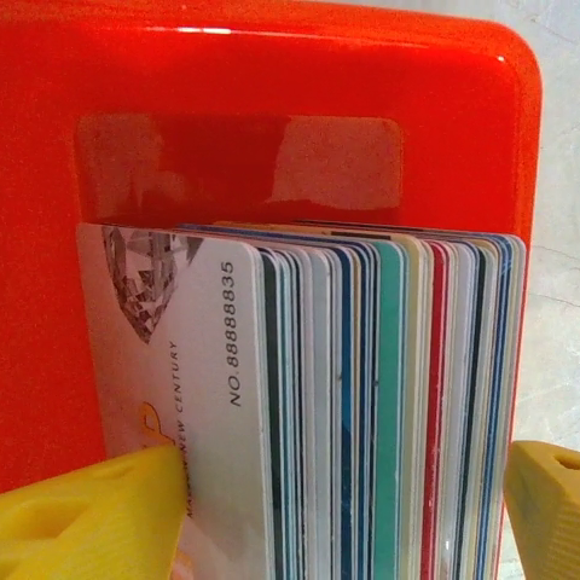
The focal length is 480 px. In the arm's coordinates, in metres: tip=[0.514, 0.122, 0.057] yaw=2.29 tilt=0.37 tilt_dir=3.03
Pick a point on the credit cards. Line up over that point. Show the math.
Credit cards: at (354, 411)
Going straight down, the gripper lands at: (344, 470)
Offset right in the image ~ -0.001 m
Offset up in the image ~ 0.018 m
Image right, in the arm's axes = (cos(yaw), sin(yaw)) = (cos(2.29), sin(2.29)) = (-0.659, 0.752)
Image up, in the arm's axes = (-sin(yaw), cos(yaw)) = (-0.752, -0.659)
Move = offset right * image right + offset up * image up = -0.001 * (-0.659, 0.752) + 0.018 * (-0.752, -0.659) = (-0.013, -0.013) m
Target = tip + move = (0.514, 0.122) + (-0.013, -0.013) = (0.501, 0.109) m
Distance to move = sqrt((-0.013)**2 + (-0.013)**2) = 0.018 m
Lined up already (within 0.02 m)? 0.018 < 0.02, so yes
